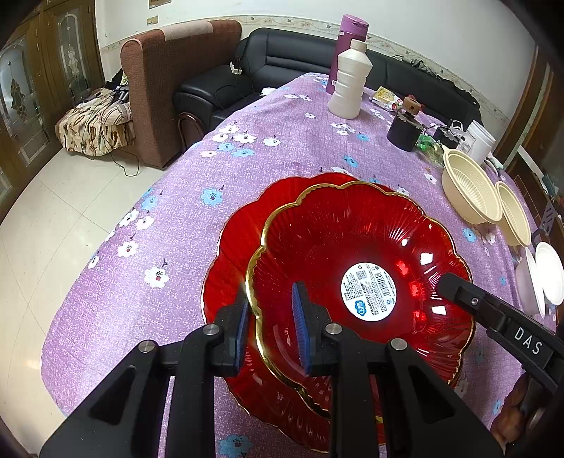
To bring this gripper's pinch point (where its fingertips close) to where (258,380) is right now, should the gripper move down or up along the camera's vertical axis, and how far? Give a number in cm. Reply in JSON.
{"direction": "down", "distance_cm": 4.0}

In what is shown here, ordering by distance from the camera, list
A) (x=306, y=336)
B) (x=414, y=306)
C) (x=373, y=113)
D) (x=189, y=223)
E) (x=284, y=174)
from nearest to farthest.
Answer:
1. (x=306, y=336)
2. (x=414, y=306)
3. (x=189, y=223)
4. (x=284, y=174)
5. (x=373, y=113)

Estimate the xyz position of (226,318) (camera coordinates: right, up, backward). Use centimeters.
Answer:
(-2.0, -3.8, -8.9)

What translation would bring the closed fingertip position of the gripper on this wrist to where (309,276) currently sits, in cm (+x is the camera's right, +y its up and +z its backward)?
(2.5, 0.4, -1.1)

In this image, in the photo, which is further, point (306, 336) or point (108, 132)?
point (108, 132)

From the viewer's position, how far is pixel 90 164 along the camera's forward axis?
4.351ft

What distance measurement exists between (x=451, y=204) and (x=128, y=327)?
0.423 m

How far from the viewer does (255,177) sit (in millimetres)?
220

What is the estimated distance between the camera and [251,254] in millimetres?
128

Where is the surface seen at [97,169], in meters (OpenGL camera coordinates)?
(-1.415, 0.495, -1.289)

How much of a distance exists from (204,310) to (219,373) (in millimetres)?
40

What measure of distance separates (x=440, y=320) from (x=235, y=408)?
15.9 cm

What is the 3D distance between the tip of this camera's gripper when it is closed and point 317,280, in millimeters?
32

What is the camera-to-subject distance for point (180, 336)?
0.128 meters

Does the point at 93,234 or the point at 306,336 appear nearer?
the point at 306,336

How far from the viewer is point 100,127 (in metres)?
1.048

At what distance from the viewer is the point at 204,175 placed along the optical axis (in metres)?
0.215

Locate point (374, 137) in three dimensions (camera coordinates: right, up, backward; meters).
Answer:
(0.179, 0.163, -0.326)

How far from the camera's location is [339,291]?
0.135 metres

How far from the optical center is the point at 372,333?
0.399 ft

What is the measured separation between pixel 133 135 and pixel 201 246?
1.394m

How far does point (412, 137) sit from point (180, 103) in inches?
48.57

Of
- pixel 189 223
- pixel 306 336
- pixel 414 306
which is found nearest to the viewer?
pixel 306 336

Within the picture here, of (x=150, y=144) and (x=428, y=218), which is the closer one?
(x=428, y=218)

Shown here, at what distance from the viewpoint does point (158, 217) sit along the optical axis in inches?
7.16

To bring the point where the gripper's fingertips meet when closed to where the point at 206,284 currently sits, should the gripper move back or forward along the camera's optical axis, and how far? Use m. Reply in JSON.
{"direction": "back", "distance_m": 0.020}

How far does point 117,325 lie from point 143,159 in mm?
1478
